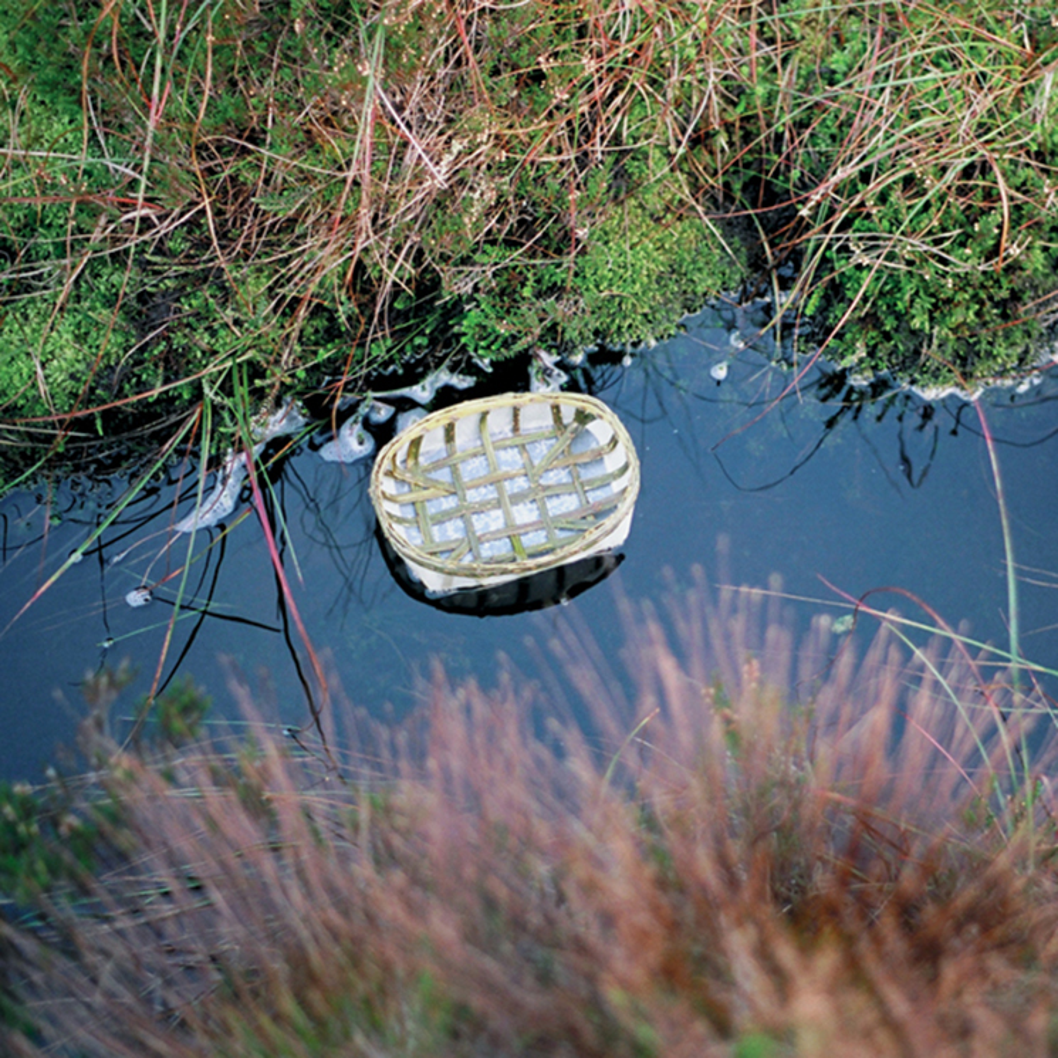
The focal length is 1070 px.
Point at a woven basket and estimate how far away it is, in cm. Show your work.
Location: (504, 487)
Opposite edges: (377, 513), (638, 462)
Span in pixels = √((638 - 377)² + (513 - 462)²) = 266 px
Real span ≈ 21.5 cm
Distance from the camera = focal length · real span / span in pixels = 1070 · 21.5 / 266 = 86.5 cm
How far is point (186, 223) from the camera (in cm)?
80.5
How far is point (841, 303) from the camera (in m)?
0.84
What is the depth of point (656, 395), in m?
0.85
